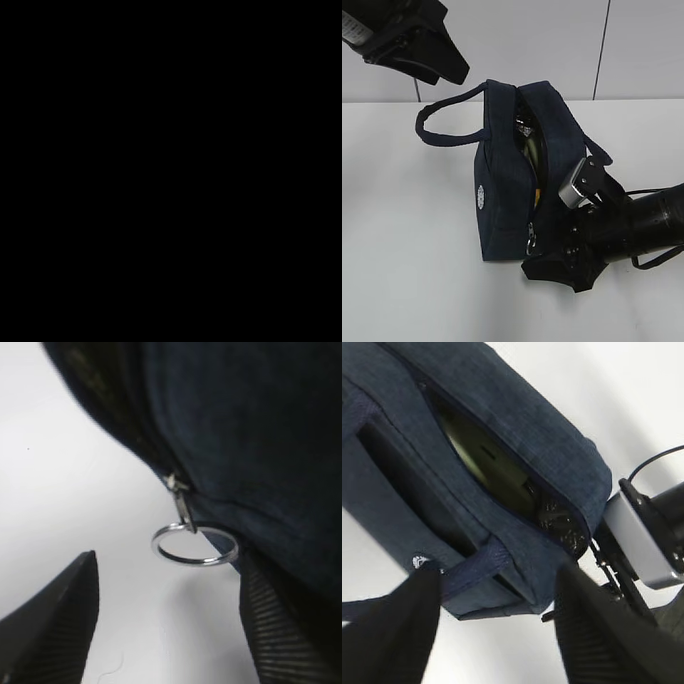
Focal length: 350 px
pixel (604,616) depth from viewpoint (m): 0.086
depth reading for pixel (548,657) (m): 0.439
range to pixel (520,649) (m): 0.428
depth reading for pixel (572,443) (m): 0.222
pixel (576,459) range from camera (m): 0.221
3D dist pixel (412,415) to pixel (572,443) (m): 0.099
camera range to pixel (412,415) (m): 0.194
